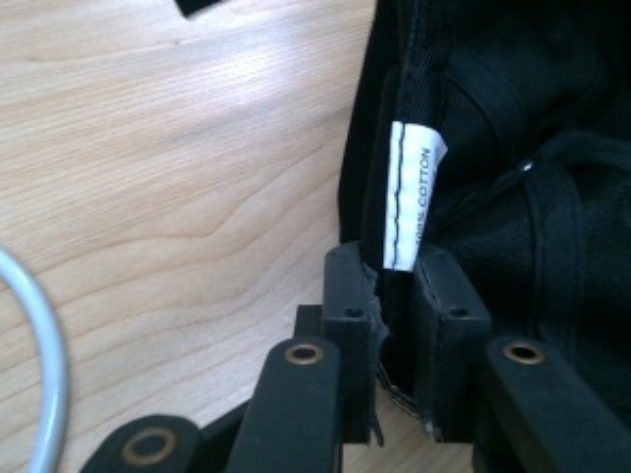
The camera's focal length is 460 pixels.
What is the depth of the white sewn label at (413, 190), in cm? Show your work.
Actual size: about 2.8 cm
Opposite edges: (405, 272), (420, 126)
Apparent size = sqrt((420 - 405)^2 + (272 - 126)^2) = 147 px
Distance = focal length * actual size / apparent size = 460 * 2.8 / 147 = 8.8 cm
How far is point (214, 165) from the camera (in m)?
0.17
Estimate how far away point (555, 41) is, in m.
0.17
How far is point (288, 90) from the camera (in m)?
0.19
